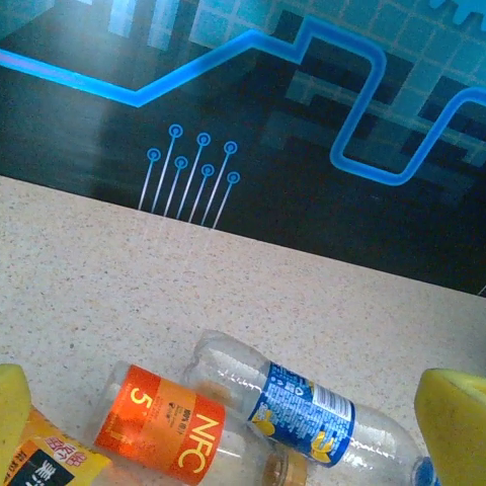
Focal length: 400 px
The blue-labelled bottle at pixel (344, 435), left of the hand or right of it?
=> right
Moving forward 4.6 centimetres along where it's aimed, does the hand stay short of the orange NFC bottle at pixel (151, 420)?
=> yes
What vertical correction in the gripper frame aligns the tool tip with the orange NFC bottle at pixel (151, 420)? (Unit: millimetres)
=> 147 down
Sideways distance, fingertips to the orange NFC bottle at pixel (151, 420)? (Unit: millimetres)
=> 45 left
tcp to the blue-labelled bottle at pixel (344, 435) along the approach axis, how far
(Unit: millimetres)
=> 136
